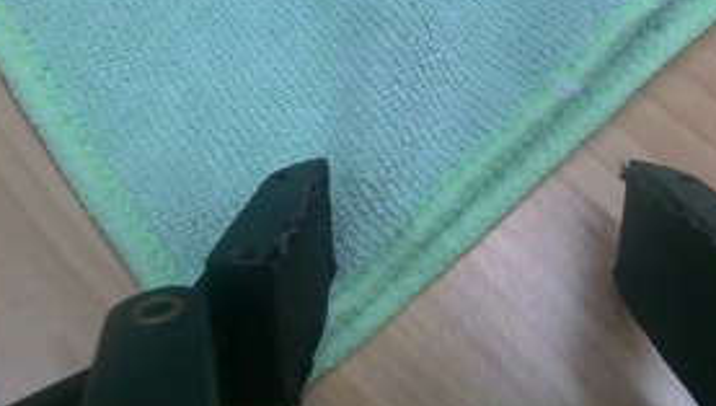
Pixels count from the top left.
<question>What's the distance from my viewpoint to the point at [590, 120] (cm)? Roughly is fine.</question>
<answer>The depth is 11 cm.</answer>
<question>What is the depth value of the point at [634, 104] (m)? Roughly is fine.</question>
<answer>Close to 0.11 m.</answer>
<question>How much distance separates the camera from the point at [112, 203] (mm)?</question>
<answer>It's 122 mm away.</answer>
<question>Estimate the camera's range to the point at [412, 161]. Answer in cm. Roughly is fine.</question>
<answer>It's about 11 cm away.</answer>
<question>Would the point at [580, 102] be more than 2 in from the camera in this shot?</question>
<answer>yes</answer>
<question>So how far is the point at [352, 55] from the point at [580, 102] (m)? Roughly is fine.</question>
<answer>Around 0.05 m.</answer>
